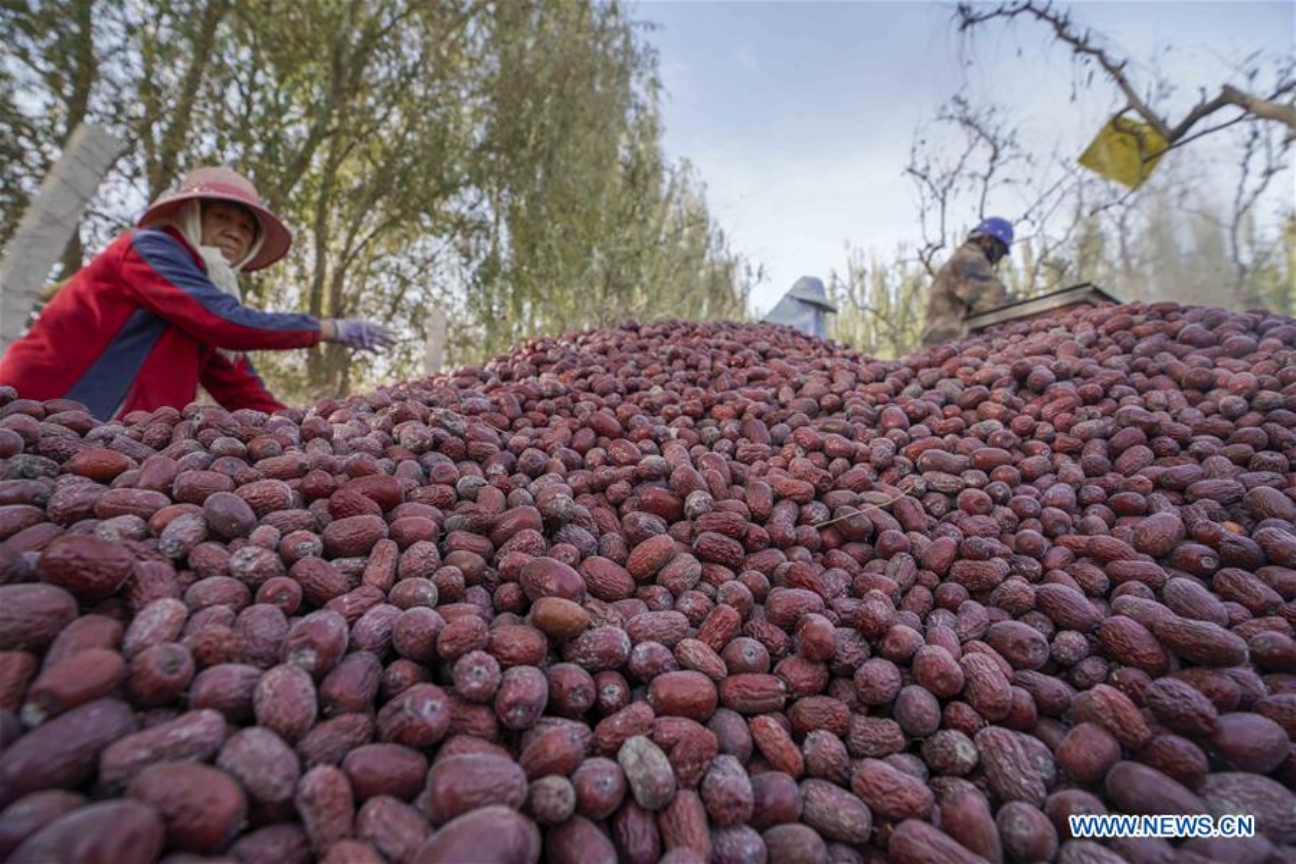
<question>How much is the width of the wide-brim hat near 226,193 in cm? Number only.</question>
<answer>31</answer>
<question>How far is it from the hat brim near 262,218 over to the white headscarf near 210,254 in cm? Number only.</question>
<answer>17</answer>
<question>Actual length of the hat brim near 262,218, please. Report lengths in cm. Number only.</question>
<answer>37</answer>
